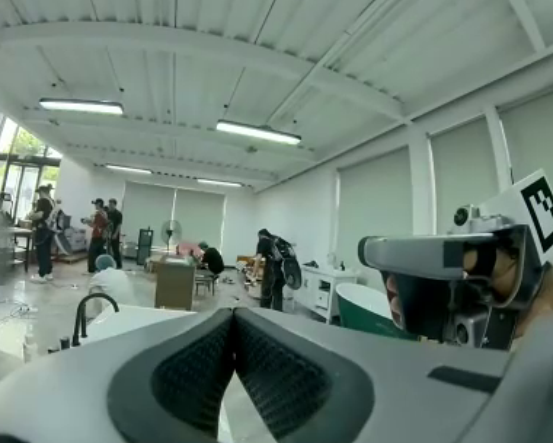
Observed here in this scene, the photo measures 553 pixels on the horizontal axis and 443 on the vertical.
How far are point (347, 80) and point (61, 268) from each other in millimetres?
5521

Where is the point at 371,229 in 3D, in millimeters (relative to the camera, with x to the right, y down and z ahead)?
(1404, 128, 3230)

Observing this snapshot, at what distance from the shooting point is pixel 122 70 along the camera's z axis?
1.67 meters

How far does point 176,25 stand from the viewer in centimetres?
128.7

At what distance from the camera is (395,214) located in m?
2.90

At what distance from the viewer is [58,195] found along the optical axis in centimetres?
331.8

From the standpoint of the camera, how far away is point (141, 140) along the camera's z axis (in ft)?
11.16

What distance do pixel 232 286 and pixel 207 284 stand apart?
69.3 centimetres

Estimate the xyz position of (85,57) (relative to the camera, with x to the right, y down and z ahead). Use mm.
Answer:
(-1867, -1687, 1317)

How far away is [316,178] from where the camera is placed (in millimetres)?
4337

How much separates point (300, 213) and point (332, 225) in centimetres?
99.2

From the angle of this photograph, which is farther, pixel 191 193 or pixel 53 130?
pixel 191 193

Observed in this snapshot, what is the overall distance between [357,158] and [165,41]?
3.09 meters

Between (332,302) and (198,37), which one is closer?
(198,37)

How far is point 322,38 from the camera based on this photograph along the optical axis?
5.101ft

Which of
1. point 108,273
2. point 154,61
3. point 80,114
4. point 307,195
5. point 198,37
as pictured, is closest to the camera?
point 198,37

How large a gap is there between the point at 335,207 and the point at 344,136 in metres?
1.21

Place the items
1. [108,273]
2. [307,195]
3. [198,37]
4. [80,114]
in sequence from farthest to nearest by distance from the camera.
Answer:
[307,195]
[80,114]
[108,273]
[198,37]

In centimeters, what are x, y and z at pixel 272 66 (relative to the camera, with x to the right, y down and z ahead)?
(2.2, -135.0, 166.8)

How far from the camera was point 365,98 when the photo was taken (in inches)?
83.39

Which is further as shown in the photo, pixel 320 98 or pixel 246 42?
pixel 320 98

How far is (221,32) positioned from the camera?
1.45 meters

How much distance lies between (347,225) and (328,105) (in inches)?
75.83
